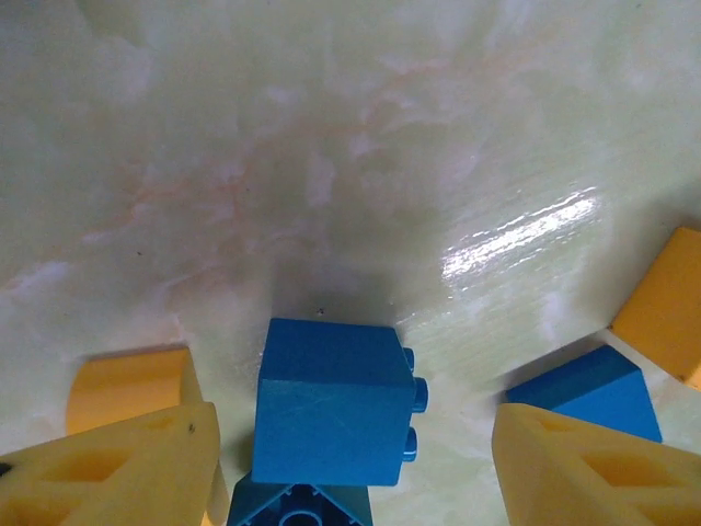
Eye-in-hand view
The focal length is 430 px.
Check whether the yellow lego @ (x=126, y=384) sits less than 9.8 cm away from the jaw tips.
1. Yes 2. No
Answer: 1.
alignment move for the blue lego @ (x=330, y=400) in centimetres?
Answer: 0.6 cm left / 0.7 cm down.
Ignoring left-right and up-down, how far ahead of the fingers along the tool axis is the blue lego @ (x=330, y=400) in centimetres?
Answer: 0.6 cm.
